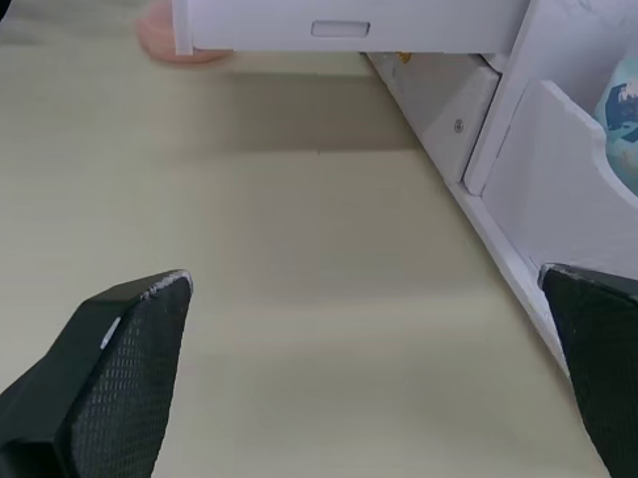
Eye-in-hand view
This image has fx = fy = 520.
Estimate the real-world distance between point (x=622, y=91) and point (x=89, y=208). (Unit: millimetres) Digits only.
183
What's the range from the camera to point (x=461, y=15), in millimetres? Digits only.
169
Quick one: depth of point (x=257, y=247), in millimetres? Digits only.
191
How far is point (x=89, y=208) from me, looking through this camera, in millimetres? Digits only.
193
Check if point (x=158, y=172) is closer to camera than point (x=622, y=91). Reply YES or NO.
NO.
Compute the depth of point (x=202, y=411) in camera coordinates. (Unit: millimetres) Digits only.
140
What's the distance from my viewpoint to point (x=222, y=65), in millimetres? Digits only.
293
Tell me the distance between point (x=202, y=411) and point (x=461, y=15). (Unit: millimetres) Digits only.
147
